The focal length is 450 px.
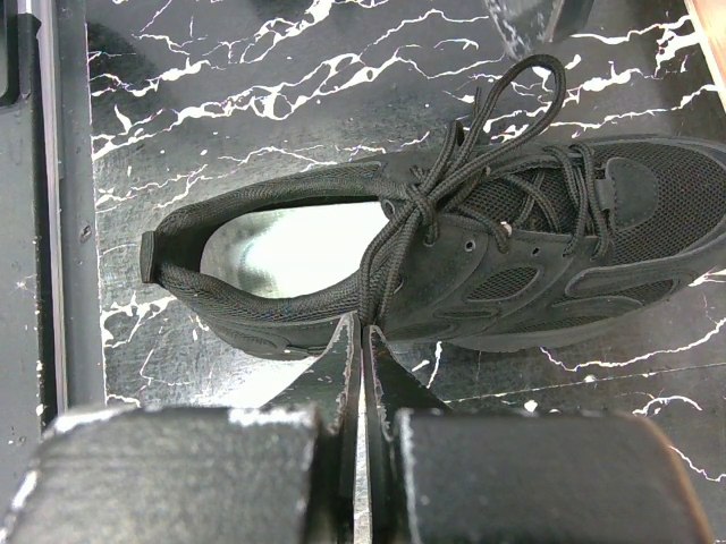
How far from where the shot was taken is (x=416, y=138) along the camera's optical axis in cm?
27.9

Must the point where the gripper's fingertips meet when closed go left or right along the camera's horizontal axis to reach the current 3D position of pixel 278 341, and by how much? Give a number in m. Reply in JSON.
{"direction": "left", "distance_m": 0.039}

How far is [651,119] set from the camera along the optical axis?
26.2cm

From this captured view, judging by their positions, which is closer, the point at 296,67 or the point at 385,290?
the point at 385,290

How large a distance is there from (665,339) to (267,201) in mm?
226

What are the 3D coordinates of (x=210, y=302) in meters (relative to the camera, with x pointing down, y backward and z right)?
(0.010, -0.171, -0.061)

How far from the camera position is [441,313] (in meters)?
0.187

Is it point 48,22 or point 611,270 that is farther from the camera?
point 48,22

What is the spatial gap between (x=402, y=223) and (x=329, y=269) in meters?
0.064

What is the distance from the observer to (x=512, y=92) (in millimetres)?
276

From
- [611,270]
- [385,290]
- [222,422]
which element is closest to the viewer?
[222,422]

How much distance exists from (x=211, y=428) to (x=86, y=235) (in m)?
0.324

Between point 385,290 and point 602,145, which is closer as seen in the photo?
point 385,290

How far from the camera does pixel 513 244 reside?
0.557 ft

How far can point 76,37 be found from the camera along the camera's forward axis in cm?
32.5

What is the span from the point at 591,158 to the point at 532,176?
1.09 inches

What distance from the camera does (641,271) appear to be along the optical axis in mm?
195

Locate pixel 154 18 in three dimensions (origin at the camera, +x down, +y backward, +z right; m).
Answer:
(-0.186, -0.316, -0.153)

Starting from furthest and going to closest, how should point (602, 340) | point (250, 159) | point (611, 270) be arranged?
point (250, 159), point (602, 340), point (611, 270)

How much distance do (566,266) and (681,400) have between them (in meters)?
0.127

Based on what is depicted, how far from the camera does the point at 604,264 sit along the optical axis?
0.189m

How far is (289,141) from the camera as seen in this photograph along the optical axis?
0.948 feet

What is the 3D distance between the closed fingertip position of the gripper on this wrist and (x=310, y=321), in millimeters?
41

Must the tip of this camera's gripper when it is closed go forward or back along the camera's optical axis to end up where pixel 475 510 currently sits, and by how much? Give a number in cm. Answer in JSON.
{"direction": "back", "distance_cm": 11.7}

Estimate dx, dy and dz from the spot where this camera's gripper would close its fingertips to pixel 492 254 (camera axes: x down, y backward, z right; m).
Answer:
(-0.028, -0.020, 0.049)

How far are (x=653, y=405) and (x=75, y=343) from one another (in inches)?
13.94

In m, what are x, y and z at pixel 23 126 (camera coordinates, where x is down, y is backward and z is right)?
(-0.108, -0.316, -0.247)
